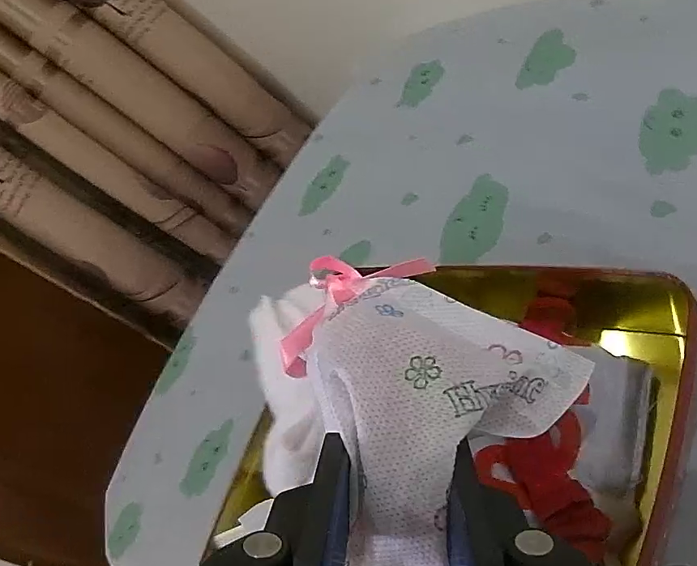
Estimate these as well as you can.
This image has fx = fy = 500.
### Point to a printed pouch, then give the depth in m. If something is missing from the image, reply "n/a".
(434, 395), 0.118 meters

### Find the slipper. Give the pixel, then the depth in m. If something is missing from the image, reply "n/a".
n/a

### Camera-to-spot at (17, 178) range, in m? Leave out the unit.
0.555

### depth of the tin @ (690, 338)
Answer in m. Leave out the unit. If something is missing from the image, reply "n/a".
0.126

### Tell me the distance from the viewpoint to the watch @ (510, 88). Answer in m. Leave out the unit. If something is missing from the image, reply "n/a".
n/a

